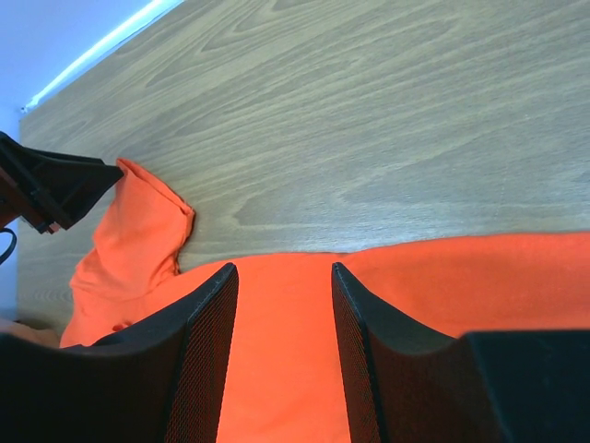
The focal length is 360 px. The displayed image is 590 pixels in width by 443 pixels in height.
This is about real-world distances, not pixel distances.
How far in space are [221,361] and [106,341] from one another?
5.0 centimetres

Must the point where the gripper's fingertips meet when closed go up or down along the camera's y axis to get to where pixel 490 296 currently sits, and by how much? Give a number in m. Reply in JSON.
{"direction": "down", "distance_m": 0.021}

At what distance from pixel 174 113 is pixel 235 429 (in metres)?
0.309

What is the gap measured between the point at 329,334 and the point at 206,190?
0.580 ft

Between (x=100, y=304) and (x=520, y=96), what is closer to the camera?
(x=520, y=96)

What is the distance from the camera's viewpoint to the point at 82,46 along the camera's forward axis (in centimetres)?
50.1

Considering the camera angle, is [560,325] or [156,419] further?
[560,325]

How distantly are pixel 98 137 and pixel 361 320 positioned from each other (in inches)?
19.65

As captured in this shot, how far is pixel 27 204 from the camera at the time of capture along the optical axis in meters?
0.316

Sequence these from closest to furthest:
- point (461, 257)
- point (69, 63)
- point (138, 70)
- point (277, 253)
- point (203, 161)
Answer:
1. point (461, 257)
2. point (277, 253)
3. point (203, 161)
4. point (138, 70)
5. point (69, 63)

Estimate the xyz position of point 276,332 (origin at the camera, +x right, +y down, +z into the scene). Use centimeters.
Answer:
(-1.7, 8.6, 28.5)

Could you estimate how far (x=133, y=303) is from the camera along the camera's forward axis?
406mm

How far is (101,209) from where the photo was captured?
461 mm

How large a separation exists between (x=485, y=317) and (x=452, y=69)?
5.78 inches

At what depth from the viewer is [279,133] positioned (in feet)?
0.963

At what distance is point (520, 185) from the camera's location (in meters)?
0.193

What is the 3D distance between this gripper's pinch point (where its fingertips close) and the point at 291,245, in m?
0.132

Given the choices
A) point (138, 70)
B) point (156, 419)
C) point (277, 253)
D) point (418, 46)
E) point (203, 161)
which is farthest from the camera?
point (138, 70)

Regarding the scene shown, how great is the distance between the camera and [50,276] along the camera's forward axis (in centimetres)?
54.5

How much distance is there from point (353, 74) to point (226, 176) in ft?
0.465

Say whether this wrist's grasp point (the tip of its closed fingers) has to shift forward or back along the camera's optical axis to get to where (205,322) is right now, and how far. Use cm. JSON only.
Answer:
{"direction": "back", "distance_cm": 5.1}

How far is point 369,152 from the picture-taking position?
9.71 inches

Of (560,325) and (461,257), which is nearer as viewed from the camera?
(560,325)

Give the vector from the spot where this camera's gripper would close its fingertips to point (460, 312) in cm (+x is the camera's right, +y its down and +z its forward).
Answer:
(10.0, 3.2, 5.9)

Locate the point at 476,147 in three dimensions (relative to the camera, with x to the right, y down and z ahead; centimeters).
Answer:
(10.3, -4.4, 20.7)

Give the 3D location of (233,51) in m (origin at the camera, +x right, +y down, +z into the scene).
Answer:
(-0.059, -0.158, 0.330)

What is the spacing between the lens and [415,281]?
22.4 cm
